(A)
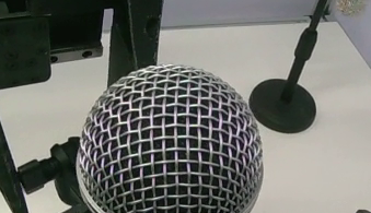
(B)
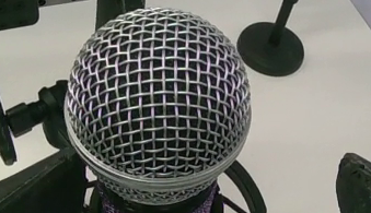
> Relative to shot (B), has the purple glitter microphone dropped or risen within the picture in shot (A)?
Dropped.
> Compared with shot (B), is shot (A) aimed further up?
Yes.
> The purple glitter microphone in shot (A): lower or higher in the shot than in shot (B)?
Lower.
